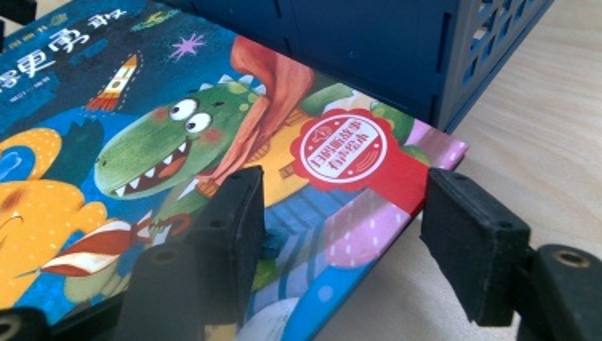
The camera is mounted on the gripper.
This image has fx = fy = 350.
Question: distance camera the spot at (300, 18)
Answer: Close to 0.160 m.

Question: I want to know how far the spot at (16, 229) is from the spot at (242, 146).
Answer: About 0.085 m, straight-line.

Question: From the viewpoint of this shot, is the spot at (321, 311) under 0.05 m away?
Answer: No.

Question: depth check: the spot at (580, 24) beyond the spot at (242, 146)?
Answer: Yes.

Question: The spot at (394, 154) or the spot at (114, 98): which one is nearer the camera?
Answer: The spot at (394, 154) is nearer.

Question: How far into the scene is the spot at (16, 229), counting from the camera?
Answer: 0.126 m, roughly.

